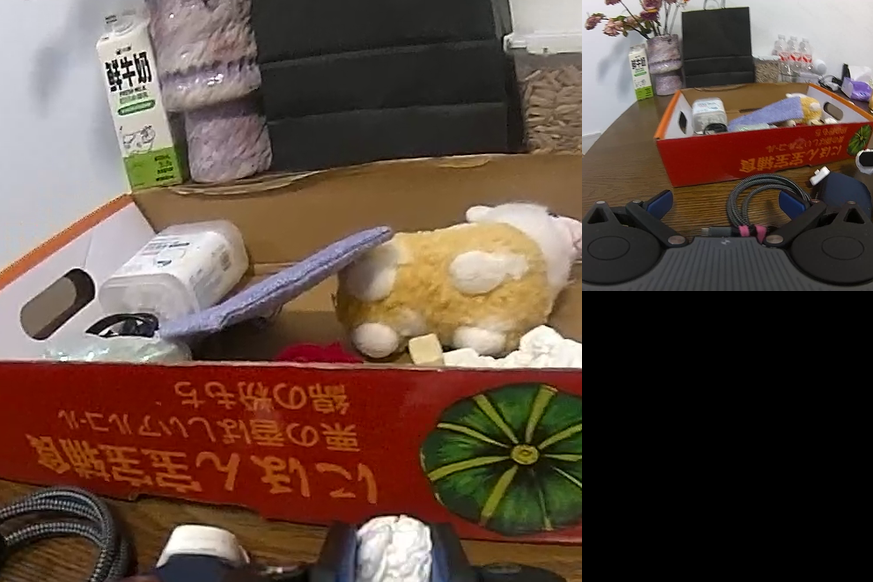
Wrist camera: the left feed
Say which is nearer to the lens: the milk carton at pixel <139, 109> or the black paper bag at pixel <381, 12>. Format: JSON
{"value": "black paper bag"}

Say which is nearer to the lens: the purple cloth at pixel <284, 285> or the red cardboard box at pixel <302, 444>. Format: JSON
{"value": "red cardboard box"}

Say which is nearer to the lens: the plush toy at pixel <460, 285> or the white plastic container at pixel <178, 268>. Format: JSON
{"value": "plush toy"}

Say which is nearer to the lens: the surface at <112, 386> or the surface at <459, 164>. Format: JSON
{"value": "surface at <112, 386>"}

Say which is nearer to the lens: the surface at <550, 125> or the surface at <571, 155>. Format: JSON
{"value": "surface at <571, 155>"}

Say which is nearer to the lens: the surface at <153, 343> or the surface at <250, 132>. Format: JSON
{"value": "surface at <153, 343>"}

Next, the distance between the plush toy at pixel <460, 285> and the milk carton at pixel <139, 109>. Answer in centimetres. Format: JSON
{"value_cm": 61.3}

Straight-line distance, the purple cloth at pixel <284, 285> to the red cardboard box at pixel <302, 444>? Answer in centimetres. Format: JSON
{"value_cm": 7.3}

